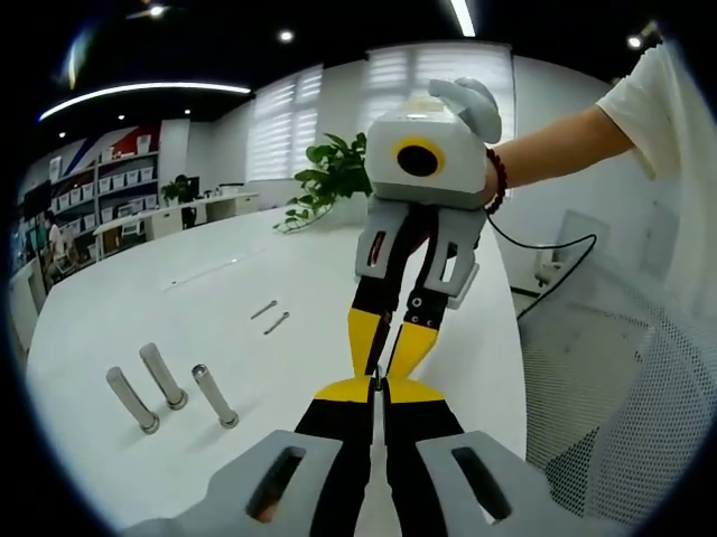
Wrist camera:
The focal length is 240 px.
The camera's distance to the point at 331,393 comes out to 8.8 cm.
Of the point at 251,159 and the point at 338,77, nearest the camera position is the point at 338,77.
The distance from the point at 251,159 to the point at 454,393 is 466.9 cm.
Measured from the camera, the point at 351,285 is 40.6 cm away.
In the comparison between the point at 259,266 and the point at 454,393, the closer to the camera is the point at 454,393.
